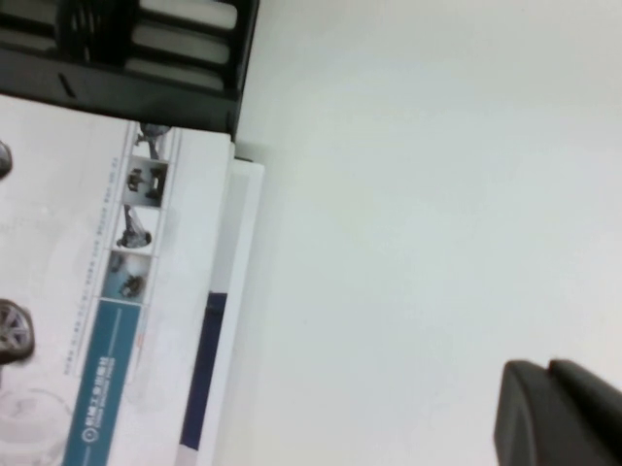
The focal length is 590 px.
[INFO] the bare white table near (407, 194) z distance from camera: 40 cm
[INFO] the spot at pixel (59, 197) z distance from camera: 32 cm
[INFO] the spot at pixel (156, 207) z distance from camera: 32 cm
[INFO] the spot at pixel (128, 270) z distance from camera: 31 cm
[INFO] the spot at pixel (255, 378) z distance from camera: 35 cm
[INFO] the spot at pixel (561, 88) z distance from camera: 44 cm
